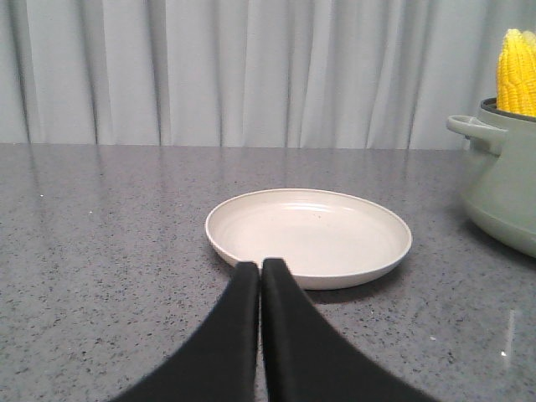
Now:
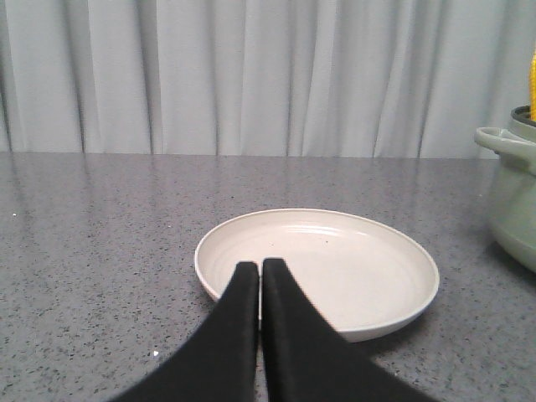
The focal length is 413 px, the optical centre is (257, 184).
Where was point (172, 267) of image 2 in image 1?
[185, 236]
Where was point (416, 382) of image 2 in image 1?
[388, 318]
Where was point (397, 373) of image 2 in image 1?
[373, 312]
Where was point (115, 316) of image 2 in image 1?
[140, 272]
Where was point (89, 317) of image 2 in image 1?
[118, 273]
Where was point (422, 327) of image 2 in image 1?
[396, 280]
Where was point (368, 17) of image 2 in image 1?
[360, 18]
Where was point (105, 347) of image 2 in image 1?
[134, 294]
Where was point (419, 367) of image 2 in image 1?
[391, 308]
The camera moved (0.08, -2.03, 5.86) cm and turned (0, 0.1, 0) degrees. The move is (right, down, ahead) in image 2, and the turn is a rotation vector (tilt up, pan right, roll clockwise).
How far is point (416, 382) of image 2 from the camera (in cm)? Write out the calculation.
In image 1: (388, 318)
Lens distortion: small
Without the rotation = (388, 318) rotated by (0, -0.1, 0) degrees = (387, 318)
Parallax in y = 318 - 382 = -64 px
Pixels from centre = 318 - 184 = 134 px
Depth = (focal length · move down - pixels from centre · move ahead) / parallax = (413 · (-2.03) - 134 · 5.86) / (-64) = (-838.39 - 785.24) / (-64) = -1623.63 / (-64) = 25.4 cm
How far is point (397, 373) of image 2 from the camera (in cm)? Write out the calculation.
In image 1: (373, 312)
Lens distortion: small
Without the rotation = (373, 312) rotated by (0, -0.1, 0) degrees = (372, 312)
Parallax in y = 312 - 373 = -61 px
Pixels from centre = 312 - 184 = 128 px
Depth = (focal length · move down - pixels from centre · move ahead) / parallax = (413 · (-2.03) - 128 · 5.86) / (-61) = (-838.39 - 750.08) / (-61) = -1588.47 / (-61) = 26.0 cm
